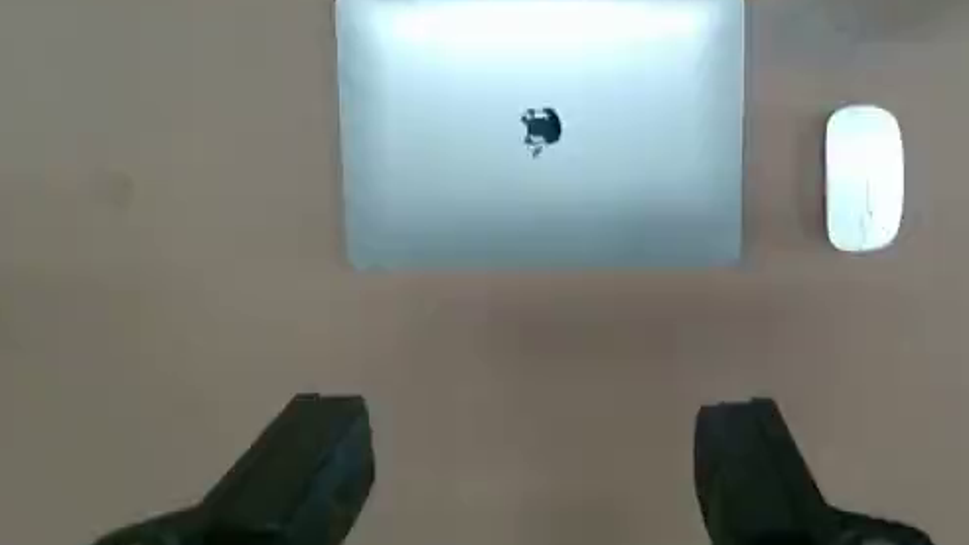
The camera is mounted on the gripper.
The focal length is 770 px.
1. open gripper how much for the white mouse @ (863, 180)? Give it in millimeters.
60 millimeters
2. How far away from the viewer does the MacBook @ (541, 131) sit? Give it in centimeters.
58 centimeters
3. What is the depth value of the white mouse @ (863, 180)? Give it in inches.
23 inches
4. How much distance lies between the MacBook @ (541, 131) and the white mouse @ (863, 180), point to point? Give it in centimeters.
25 centimeters
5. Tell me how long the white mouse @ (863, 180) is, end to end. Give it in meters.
0.11 meters
